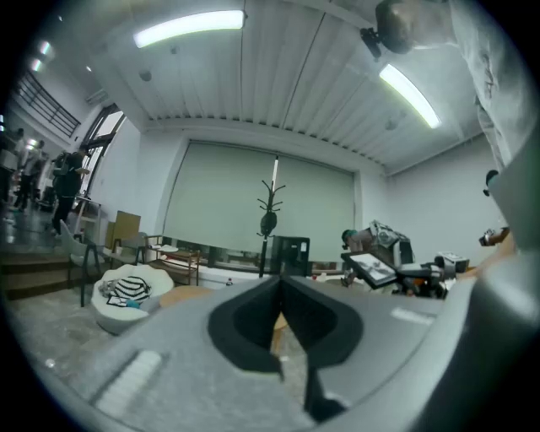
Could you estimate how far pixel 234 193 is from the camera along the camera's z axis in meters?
2.040

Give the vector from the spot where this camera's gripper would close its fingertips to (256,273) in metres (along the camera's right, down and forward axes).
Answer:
(-0.299, 0.945, 1.850)

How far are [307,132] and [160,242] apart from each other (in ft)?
10.532

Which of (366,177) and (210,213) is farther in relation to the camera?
(366,177)

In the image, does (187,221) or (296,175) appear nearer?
(187,221)

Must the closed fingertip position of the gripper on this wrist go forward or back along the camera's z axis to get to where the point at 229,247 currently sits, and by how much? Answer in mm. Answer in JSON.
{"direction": "forward", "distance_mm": 1781}

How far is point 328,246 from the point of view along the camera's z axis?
2.162 metres

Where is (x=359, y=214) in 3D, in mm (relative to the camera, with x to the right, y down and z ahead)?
(1712, 29, 2248)

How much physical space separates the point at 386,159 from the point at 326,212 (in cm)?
201.3

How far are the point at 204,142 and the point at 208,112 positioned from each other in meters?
0.563

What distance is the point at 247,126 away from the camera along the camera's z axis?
6.405 feet

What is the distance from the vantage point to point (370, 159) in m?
2.359

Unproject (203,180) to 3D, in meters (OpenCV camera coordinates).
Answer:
(-1.202, -0.556, 1.985)

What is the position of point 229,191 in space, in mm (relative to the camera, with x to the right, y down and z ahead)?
(-745, -371, 2031)

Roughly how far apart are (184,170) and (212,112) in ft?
3.717

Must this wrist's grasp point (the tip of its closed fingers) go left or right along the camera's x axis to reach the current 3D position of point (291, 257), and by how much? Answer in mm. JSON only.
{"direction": "right", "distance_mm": 201}

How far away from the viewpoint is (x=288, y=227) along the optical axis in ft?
6.864

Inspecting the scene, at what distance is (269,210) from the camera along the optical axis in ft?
5.161

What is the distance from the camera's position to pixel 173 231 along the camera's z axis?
177.0cm

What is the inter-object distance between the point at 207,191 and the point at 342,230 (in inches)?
99.58

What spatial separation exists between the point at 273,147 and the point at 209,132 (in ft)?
4.003

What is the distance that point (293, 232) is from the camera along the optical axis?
209.3 centimetres

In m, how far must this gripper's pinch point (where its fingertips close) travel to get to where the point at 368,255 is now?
0.350

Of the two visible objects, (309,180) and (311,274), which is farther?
(309,180)

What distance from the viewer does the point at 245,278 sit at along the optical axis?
1694mm
